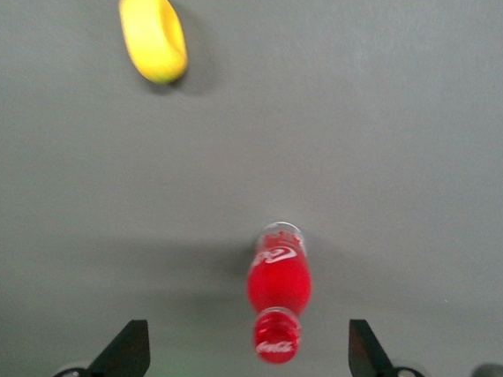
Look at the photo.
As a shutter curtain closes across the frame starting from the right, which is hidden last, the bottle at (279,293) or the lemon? the lemon
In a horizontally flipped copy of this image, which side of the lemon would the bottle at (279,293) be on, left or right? left
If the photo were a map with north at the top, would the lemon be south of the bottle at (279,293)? no
